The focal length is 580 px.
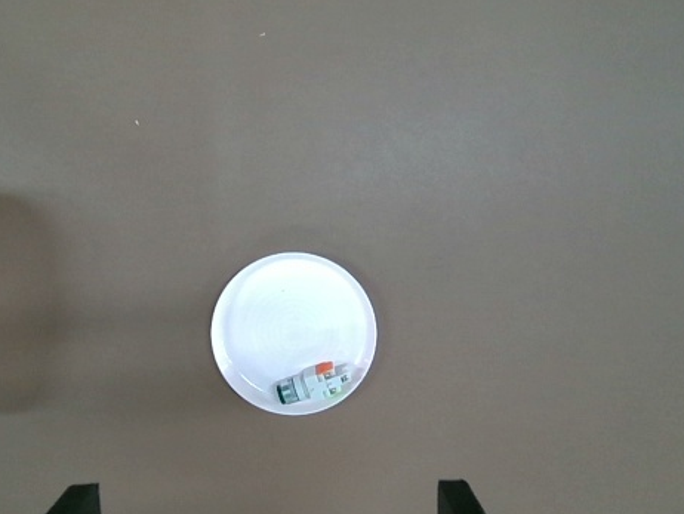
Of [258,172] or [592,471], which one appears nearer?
[258,172]

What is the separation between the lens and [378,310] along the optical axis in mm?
654

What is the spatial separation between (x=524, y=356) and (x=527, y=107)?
278 millimetres

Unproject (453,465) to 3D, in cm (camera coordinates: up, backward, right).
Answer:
(-24.6, -67.2, 13.1)

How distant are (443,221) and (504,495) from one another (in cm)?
33.3

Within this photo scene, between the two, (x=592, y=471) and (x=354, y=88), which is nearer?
(x=354, y=88)

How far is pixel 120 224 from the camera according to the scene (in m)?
0.633

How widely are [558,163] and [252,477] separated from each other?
0.501 meters

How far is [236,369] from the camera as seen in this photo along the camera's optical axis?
0.640m

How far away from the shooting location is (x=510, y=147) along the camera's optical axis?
0.648 metres

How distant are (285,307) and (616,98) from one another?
0.430 meters

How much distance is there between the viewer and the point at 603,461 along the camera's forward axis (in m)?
0.680

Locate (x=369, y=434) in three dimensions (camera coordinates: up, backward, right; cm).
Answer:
(-20.8, -66.4, 3.1)

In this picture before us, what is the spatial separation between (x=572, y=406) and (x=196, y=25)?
603 millimetres

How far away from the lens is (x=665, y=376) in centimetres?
67.5

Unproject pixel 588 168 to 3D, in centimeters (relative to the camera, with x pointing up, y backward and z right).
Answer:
(9.8, -65.3, 27.1)

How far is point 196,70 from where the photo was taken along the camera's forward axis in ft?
2.050

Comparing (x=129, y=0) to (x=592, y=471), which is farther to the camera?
(x=592, y=471)

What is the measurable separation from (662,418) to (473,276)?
0.925ft

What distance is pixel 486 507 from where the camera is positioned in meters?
0.677

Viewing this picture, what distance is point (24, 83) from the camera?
617 millimetres
